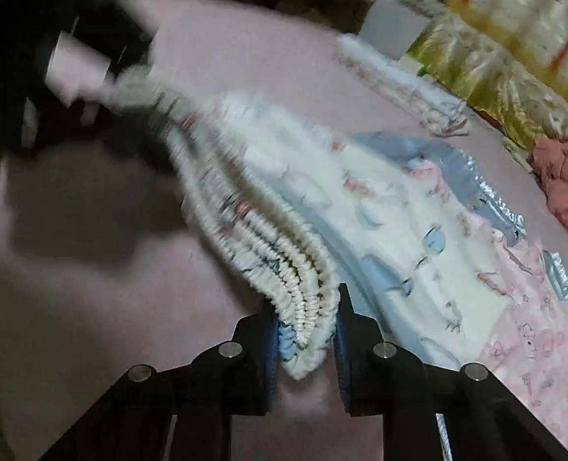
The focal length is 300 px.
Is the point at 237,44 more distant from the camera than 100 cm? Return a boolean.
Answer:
False
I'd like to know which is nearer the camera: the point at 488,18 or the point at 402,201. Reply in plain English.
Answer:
It looks like the point at 402,201 is nearer.
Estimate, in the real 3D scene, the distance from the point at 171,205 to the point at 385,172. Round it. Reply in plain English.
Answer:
Close to 16 cm.
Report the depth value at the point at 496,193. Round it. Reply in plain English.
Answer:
Its depth is about 45 cm.
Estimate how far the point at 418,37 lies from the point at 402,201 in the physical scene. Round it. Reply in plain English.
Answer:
roughly 133 cm
